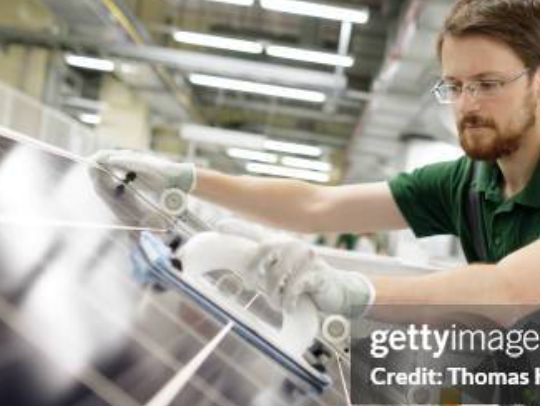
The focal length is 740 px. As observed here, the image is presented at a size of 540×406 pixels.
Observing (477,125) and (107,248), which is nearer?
(107,248)

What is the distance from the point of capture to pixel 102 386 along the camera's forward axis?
607 millimetres

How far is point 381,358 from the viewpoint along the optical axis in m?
1.08

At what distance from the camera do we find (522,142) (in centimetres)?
159

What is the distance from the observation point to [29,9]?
12664 millimetres

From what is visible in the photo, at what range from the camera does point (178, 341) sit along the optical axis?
86 centimetres

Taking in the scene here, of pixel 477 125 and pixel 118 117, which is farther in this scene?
pixel 118 117

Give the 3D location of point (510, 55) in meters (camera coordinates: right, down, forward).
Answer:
(0.48, -0.29, 1.50)

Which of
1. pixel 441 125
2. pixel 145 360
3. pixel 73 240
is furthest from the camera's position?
pixel 441 125

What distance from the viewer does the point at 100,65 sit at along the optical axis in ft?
45.0

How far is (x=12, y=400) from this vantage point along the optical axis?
0.51 metres

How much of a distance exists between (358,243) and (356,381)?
26.7 feet

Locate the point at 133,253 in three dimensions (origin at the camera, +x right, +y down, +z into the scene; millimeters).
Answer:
(-205, 77, 1114)

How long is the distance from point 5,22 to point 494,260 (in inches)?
484

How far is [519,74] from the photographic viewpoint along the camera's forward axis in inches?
59.2

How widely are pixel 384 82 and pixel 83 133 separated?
4.35 meters

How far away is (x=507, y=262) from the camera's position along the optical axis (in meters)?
1.24

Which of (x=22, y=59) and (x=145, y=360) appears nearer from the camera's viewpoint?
(x=145, y=360)

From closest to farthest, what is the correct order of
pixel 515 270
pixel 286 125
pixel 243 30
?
pixel 515 270
pixel 243 30
pixel 286 125

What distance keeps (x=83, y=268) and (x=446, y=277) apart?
62cm

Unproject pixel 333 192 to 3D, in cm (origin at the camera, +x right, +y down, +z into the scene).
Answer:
(17, -3, 199)

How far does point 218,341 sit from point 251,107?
759 inches

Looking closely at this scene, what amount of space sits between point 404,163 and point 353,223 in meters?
12.5
